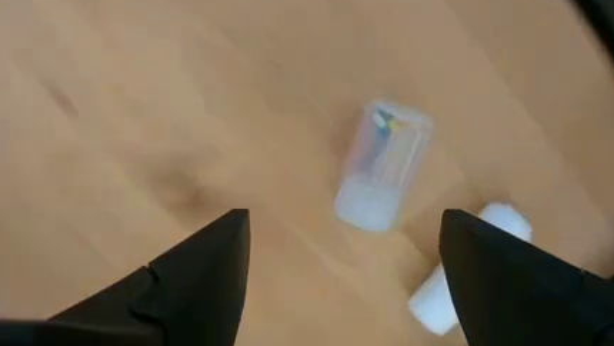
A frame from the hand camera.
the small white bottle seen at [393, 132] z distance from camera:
24.8 centimeters
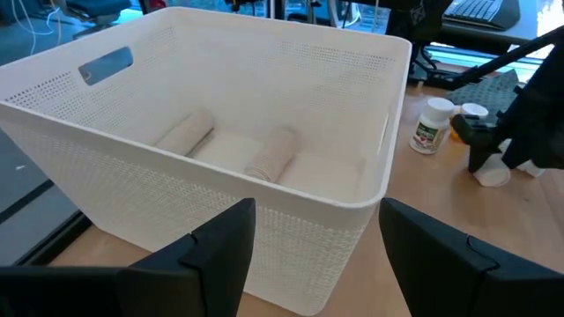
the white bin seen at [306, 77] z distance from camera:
43.1 centimeters
